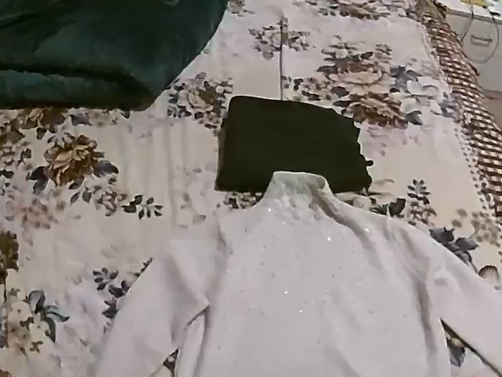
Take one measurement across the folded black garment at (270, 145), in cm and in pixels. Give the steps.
Physical size ~ 30.1 cm
Endpoints: (218, 143), (361, 149)
Size in the image = sqrt((361 - 218)**2 + (149 - 143)**2) = 143 px
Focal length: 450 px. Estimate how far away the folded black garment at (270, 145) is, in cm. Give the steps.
Distance = focal length * physical size / size in the image = 450 * 30.1 / 143 = 94.7 cm
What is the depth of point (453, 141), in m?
0.963
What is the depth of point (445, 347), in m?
0.684
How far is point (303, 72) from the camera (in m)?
1.111
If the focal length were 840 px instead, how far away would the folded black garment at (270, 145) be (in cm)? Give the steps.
Distance = focal length * physical size / size in the image = 840 * 30.1 / 143 = 176.8 cm
